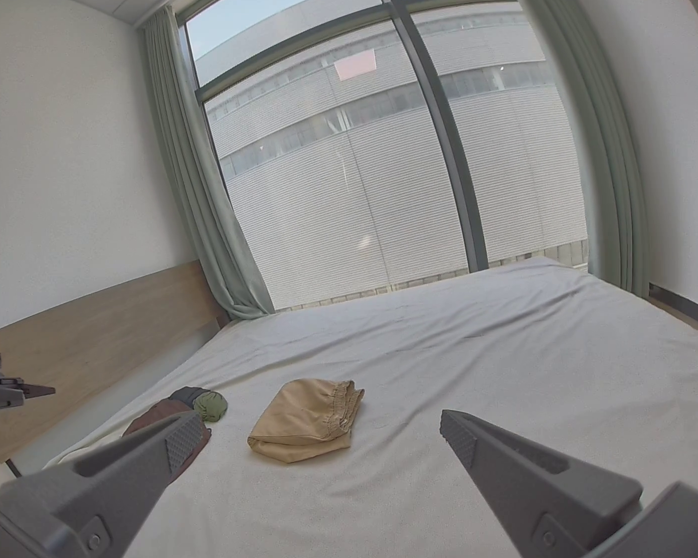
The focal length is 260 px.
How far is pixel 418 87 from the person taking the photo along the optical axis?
4.213 feet

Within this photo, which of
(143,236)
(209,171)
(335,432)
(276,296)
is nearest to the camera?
(335,432)

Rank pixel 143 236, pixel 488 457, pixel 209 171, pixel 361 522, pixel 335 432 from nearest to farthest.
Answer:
pixel 488 457
pixel 361 522
pixel 335 432
pixel 143 236
pixel 209 171

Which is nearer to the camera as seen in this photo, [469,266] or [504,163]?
[504,163]

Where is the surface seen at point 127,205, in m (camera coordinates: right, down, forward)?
(-1.211, -0.419, 1.093)

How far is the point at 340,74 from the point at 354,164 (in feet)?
1.887

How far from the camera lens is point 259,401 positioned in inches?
27.47

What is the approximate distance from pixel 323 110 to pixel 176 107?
97.8cm

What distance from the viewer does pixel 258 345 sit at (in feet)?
3.714

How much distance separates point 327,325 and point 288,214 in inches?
29.90

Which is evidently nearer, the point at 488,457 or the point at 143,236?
the point at 488,457

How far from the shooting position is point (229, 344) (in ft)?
4.023

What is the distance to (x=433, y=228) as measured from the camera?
146.8 cm

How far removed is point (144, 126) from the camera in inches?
49.42

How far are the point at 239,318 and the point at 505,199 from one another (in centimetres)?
173.9

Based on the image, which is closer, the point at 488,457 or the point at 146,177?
the point at 488,457

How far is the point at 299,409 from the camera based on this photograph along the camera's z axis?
22.24 inches

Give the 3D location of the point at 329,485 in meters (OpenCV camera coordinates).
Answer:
(-0.027, 0.374, 0.389)

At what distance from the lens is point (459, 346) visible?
725 mm

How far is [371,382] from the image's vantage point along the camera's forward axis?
678mm

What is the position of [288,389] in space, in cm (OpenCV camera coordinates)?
(-16.3, 30.4, 66.3)

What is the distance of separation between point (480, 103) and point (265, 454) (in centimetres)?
174.1

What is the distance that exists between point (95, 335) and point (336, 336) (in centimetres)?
103.2
